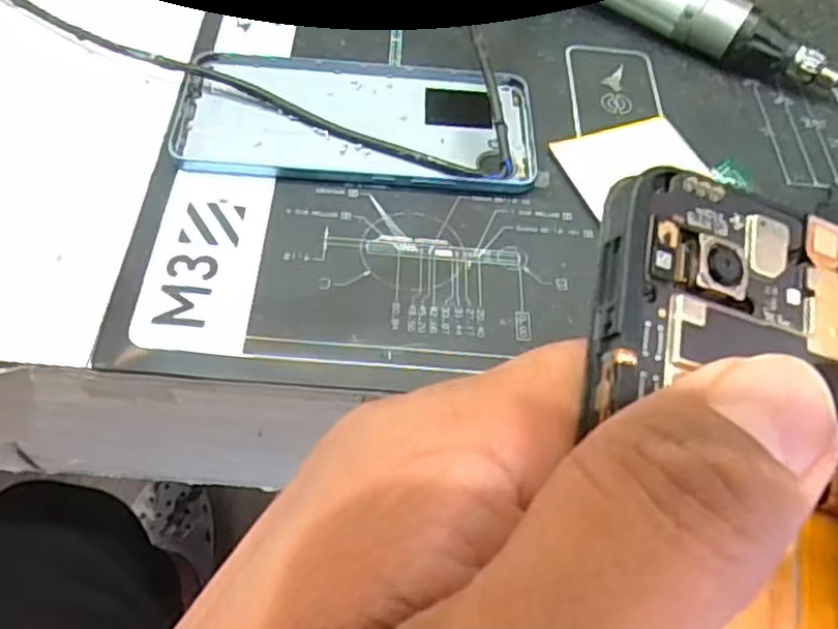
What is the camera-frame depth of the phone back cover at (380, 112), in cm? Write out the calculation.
Opposite edges: (175, 112), (532, 137)
Real size across the line of sight ≈ 17.0 cm
Apparent size = √((532 − 175)² + (137 − 112)²) = 358 px
Focal length ≈ 710 px
Distance from the camera = focal length × real size ÷ apparent size = 710 × 17.0 ÷ 358 = 33.7 cm
